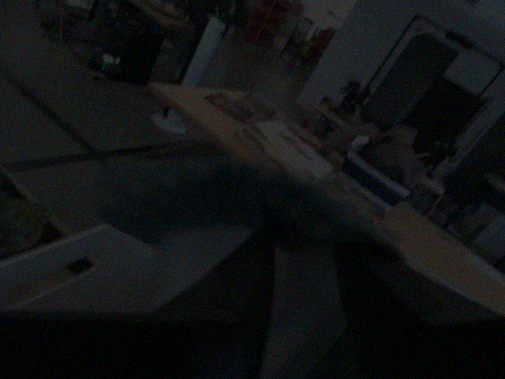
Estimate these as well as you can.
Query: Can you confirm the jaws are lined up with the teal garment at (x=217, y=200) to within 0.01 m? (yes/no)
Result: no
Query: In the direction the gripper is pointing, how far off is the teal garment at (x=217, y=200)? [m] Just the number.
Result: 0.019
